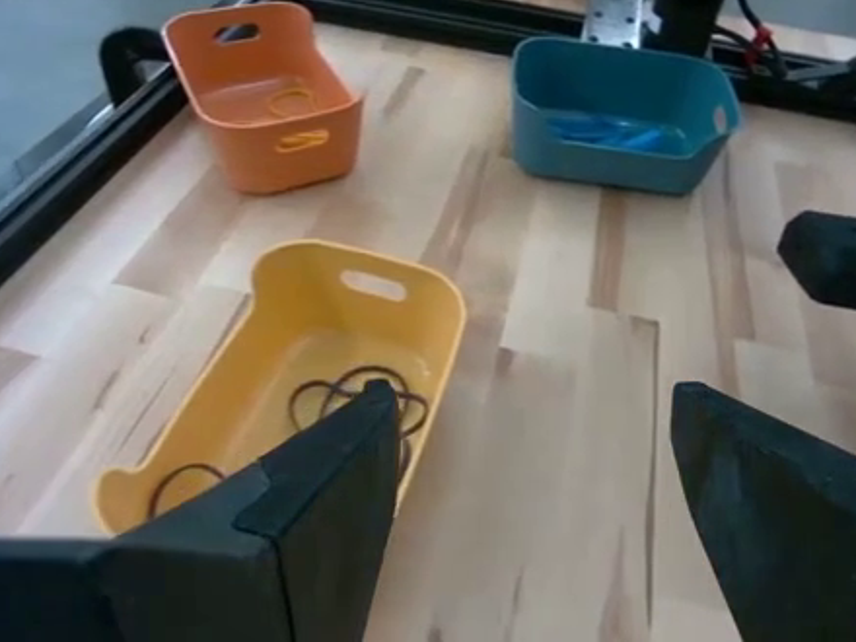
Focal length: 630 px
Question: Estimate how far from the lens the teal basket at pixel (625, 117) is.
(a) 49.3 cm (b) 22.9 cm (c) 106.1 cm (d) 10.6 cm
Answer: a

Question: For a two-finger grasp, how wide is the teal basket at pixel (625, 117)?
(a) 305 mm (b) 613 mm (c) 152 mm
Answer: c

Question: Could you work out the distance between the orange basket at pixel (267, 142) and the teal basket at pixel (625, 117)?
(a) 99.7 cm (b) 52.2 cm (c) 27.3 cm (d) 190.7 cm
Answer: c

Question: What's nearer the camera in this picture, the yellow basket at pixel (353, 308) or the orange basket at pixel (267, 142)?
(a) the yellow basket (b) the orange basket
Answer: a

